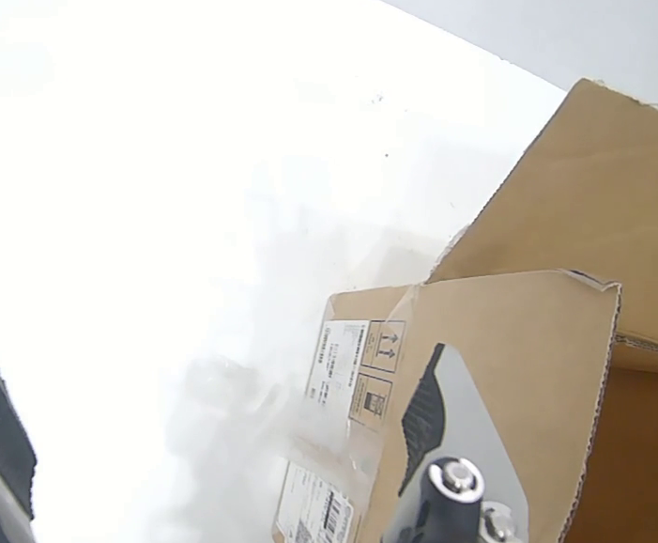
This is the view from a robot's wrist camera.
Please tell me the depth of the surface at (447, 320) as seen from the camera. 25.8 centimeters.
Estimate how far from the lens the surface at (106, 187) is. 37.8 centimeters.
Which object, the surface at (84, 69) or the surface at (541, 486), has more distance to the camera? The surface at (84, 69).
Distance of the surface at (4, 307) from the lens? 33.5 centimeters.
